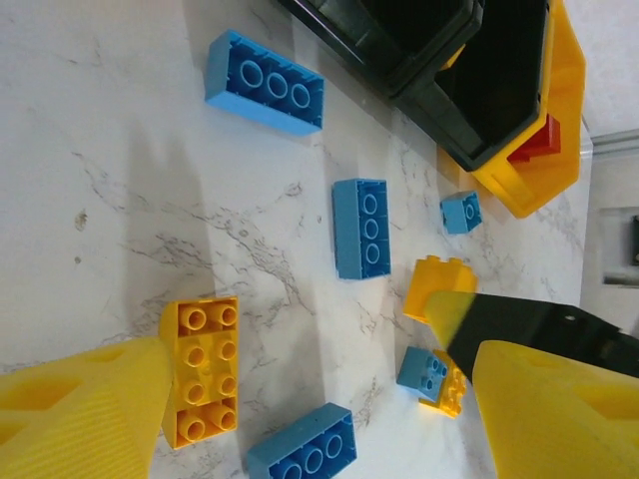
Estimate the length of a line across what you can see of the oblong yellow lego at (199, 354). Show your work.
Real span: about 6.3 cm
Edges: (197, 300), (203, 439)
Apparent span = sqrt((203 - 197)^2 + (439 - 300)^2) = 139 px
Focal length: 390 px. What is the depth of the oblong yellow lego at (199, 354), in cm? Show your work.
Distance = focal length * real span / apparent span = 390 * 6.3 / 139 = 17.7 cm
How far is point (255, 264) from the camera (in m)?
0.218
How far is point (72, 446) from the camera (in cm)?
6.1
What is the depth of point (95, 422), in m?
0.067
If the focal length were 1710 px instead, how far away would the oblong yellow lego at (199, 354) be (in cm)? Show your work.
Distance = focal length * real span / apparent span = 1710 * 6.3 / 139 = 77.5 cm
